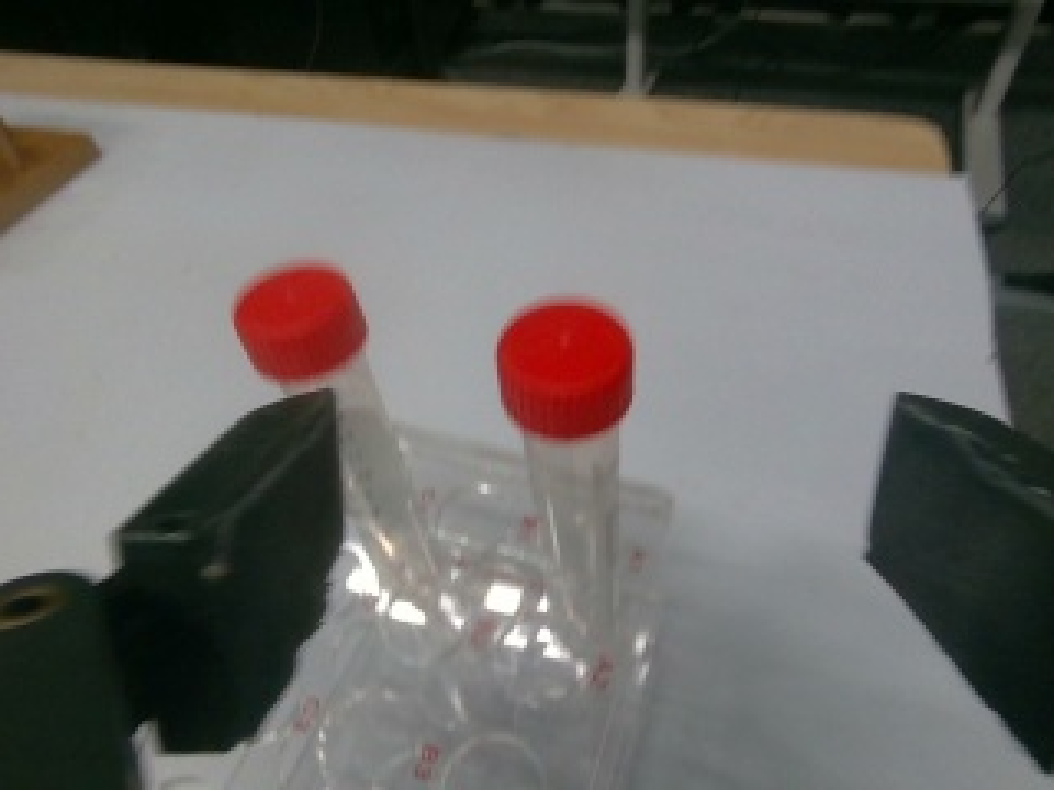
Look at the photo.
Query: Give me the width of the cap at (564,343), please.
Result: 1.9 cm
